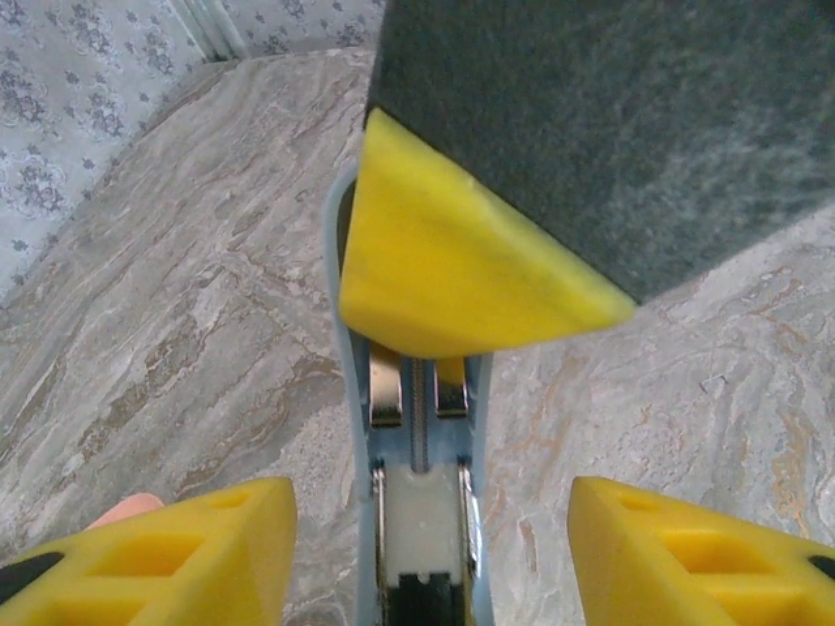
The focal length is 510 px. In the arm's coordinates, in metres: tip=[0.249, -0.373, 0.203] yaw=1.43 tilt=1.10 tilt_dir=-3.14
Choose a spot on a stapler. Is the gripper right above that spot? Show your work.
Stapler: pixel (420, 523)
Where the gripper would land: (431, 506)
Error right in the picture ≈ 0.000 m
Error up in the picture ≈ -0.004 m
Picture right, in the arm's axes = (cos(yaw), sin(yaw)) = (cos(1.43), sin(1.43)) = (0.140, 0.990)
Picture up, in the arm's axes = (-sin(yaw), cos(yaw)) = (-0.990, 0.140)
Move = error right × picture right + error up × picture up = 0.000 × (0.140, 0.990) + (-0.004) × (-0.990, 0.140) = (0.004, -0.001) m
Goal = tip + move = (0.249, -0.373) + (0.004, -0.001) = (0.253, -0.374) m
Distance to move = √(0.004² + (-0.001)²) = 0.004 m
Lined up (within 0.02 m)? 0.004 < 0.02, so yes
